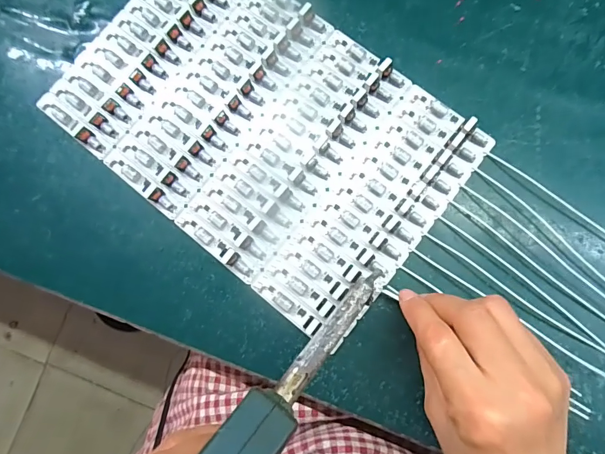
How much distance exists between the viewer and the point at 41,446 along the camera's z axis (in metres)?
1.035

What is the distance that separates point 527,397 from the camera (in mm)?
190

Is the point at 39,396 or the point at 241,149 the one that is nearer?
the point at 241,149

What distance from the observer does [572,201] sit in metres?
0.275

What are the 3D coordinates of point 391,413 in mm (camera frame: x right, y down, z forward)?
(60, 124, 269)

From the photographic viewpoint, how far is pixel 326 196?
29.0cm

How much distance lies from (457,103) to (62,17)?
0.320 m

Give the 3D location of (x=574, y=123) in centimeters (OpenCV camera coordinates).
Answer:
(19.9, -7.6, 28.4)

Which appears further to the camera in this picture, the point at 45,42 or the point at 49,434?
the point at 49,434

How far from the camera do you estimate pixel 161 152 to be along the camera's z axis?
0.300 metres

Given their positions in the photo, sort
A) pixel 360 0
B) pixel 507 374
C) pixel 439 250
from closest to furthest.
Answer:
pixel 507 374 → pixel 439 250 → pixel 360 0

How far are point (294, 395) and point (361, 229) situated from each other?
128 millimetres

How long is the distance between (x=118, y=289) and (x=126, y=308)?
15 millimetres

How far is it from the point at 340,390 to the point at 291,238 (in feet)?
0.357

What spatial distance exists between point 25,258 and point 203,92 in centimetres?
18.1

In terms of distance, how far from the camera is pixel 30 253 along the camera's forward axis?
30.2 cm

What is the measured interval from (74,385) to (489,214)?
3.645 ft

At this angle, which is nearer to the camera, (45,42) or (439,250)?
(439,250)

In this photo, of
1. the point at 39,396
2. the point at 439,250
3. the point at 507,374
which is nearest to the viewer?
the point at 507,374

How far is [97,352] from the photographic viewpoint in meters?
1.025

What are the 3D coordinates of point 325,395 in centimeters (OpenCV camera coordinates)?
(1.6, 11.5, 27.5)

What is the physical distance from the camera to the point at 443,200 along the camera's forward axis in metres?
0.282

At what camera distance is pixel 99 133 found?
305mm
